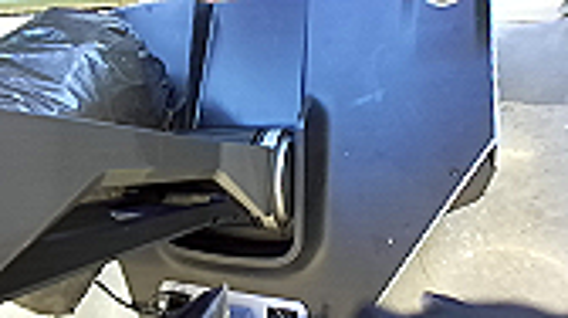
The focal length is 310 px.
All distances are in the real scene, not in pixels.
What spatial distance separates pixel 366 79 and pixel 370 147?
88mm

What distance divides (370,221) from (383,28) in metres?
0.246

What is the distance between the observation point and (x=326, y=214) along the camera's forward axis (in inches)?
15.14

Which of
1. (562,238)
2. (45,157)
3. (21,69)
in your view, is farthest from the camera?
(562,238)

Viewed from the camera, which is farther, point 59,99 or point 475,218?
point 475,218

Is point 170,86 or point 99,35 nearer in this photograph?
point 99,35

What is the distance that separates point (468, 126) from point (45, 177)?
392 millimetres

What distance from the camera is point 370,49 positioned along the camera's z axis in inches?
15.52

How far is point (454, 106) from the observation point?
1.187ft

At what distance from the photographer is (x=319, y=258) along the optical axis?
38.1 centimetres

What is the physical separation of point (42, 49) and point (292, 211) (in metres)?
0.316

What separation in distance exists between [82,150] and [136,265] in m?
0.414

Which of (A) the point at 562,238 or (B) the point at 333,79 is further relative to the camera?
(A) the point at 562,238

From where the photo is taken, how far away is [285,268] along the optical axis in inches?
15.41

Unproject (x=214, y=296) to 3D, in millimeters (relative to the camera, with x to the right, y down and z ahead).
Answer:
(-24, 49, 108)

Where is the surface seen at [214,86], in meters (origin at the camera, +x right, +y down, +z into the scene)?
(-0.111, -0.118, 0.495)

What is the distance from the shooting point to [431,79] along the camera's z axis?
0.372 m

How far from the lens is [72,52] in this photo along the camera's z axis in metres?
0.316

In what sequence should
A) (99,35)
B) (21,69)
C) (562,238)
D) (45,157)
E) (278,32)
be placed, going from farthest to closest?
1. (562,238)
2. (278,32)
3. (99,35)
4. (21,69)
5. (45,157)

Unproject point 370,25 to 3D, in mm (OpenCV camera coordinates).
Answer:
(113, -174, 397)

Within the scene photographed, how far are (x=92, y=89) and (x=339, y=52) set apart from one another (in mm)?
295

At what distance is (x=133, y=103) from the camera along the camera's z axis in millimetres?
379

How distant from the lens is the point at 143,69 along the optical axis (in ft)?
1.311
